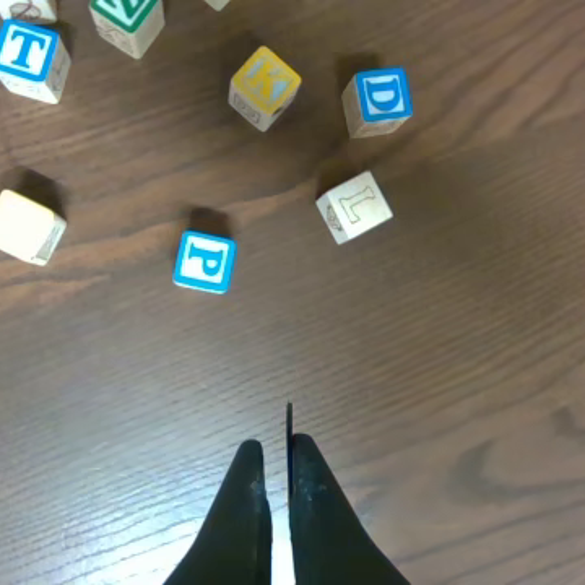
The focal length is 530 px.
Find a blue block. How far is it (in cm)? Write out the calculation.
Position in the image: (207, 257)
Opposite edges: (177, 257), (233, 268)
Span in the image = sqrt((233 - 177)**2 + (268 - 257)**2) = 57 px
Physical span ~ 3.1 cm
Distance from the camera = focal length * physical span / span in the image = 530 * 3.1 / 57 = 28.8 cm
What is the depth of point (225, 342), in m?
0.324
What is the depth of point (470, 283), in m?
0.347
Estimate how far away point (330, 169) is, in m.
0.338
